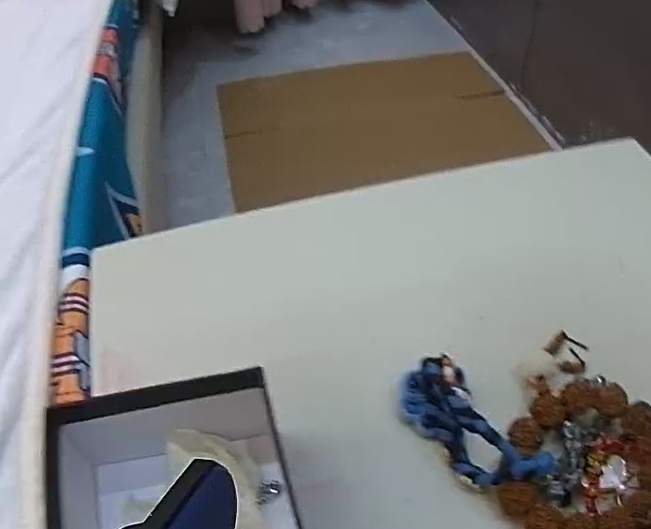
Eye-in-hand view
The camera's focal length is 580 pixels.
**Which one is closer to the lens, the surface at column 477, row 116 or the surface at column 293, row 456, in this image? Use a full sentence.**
Between the surface at column 293, row 456 and the surface at column 477, row 116, the nearer to the camera turns out to be the surface at column 293, row 456.

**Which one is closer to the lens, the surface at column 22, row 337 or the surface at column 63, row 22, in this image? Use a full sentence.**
Between the surface at column 63, row 22 and the surface at column 22, row 337, the nearer to the camera turns out to be the surface at column 22, row 337.

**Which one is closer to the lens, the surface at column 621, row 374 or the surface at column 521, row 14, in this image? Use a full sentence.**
Between the surface at column 521, row 14 and the surface at column 621, row 374, the nearer to the camera turns out to be the surface at column 621, row 374.

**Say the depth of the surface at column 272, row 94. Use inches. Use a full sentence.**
Relative to the camera, the surface at column 272, row 94 sits at a depth of 53.4 inches.

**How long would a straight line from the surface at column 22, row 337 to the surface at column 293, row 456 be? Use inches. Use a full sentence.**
The segment joining the surface at column 22, row 337 and the surface at column 293, row 456 has a length of 7.6 inches.

